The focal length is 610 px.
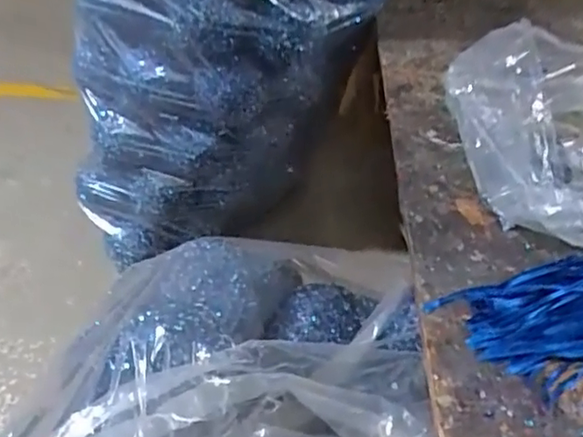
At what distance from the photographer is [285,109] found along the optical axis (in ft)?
4.036

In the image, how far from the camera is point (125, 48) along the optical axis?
1161 mm

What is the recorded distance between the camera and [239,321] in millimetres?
739

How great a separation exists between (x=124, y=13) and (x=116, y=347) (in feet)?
2.421

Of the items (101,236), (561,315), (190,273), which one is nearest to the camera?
(561,315)

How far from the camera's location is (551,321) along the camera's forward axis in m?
0.579

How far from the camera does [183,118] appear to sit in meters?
1.164

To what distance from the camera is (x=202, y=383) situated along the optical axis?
0.599 meters

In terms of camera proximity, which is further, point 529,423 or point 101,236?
point 101,236

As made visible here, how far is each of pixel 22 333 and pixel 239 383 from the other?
871 millimetres

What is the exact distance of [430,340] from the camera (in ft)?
1.919

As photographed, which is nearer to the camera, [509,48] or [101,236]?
[509,48]

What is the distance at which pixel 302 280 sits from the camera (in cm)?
81.6

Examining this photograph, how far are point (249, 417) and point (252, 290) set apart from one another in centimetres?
18.1

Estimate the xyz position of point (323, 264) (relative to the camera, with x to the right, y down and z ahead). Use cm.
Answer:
(4.1, 6.2, 82.5)

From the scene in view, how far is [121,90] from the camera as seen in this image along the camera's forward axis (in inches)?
46.16

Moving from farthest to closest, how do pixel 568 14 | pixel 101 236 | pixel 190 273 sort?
pixel 101 236, pixel 568 14, pixel 190 273

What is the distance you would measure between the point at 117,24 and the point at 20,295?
658mm

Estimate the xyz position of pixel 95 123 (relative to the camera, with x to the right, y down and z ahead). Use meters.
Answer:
(-0.413, -0.199, 1.264)

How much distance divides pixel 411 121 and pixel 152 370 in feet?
1.583

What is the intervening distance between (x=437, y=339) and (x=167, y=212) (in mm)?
857

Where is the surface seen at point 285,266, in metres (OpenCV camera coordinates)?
(-0.010, 0.064, 0.802)

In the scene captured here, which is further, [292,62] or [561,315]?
[292,62]
